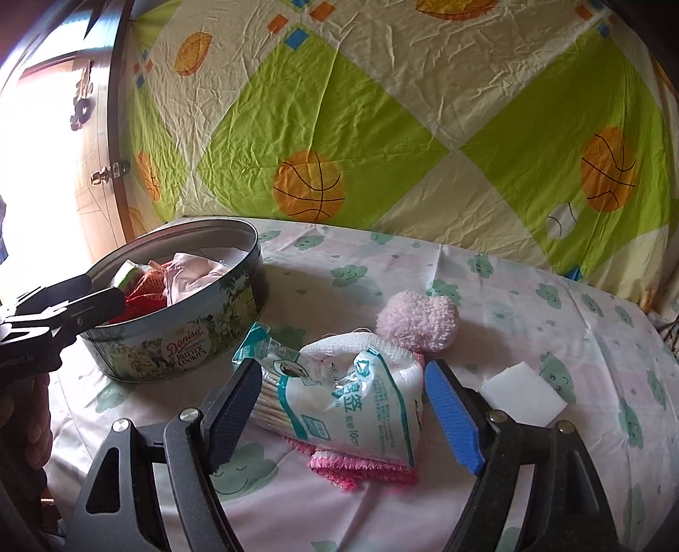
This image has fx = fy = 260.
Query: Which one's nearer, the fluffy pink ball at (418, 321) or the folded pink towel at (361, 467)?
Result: the folded pink towel
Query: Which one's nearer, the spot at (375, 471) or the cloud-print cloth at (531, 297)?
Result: the spot at (375, 471)
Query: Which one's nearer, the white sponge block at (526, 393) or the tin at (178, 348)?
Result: the white sponge block
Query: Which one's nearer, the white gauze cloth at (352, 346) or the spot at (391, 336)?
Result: the white gauze cloth at (352, 346)
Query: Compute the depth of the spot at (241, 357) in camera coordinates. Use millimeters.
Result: roughly 148 mm
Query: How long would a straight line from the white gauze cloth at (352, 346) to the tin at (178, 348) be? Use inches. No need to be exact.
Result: roughly 6 in
